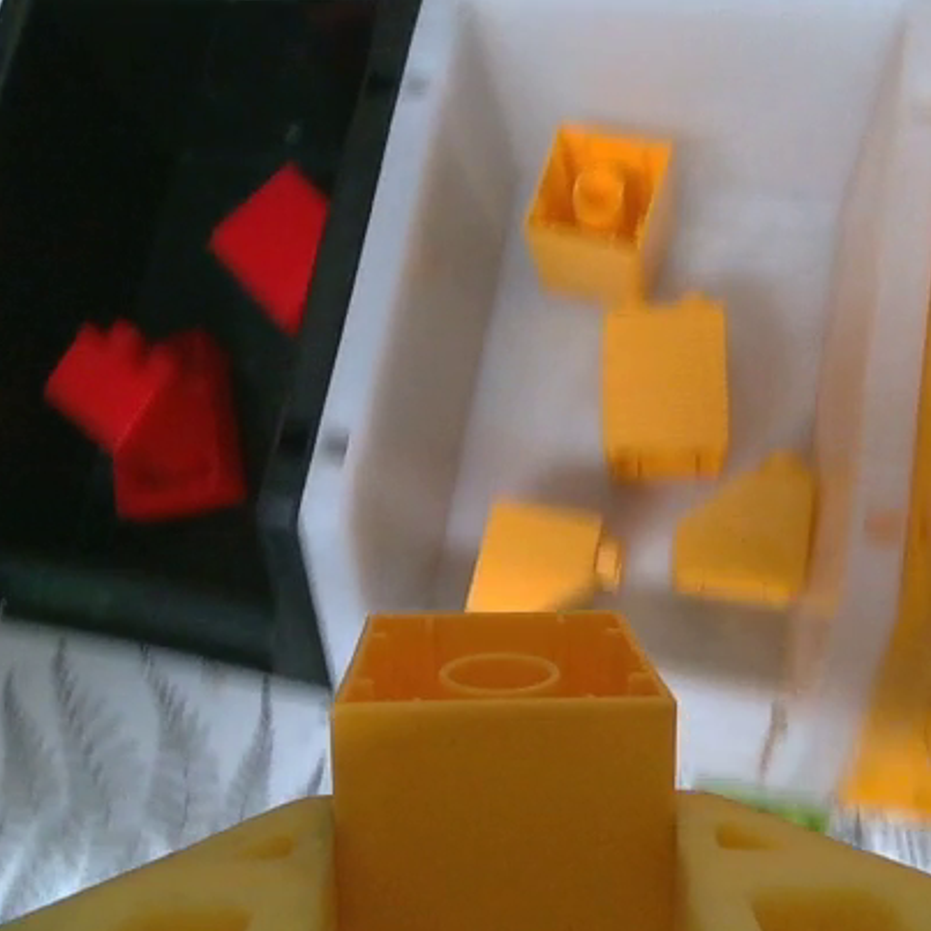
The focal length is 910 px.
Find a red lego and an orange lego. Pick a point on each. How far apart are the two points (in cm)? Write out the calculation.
Red lego: at (264, 243), depth ≈ 26.1 cm
Orange lego: at (599, 220), depth ≈ 23.5 cm
Difference in the image plane ≈ 9.4 cm
Depth difference = 26.1 - 23.5 = 2.6 cm
Total distance = √(difference in the image plane² + depth difference²) = √(9.4² + 2.6²) = 9.8 cm
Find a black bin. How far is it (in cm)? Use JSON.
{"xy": [142, 95], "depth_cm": 27.8}
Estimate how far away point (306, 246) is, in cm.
25.8
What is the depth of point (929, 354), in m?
0.173
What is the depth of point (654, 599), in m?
0.249
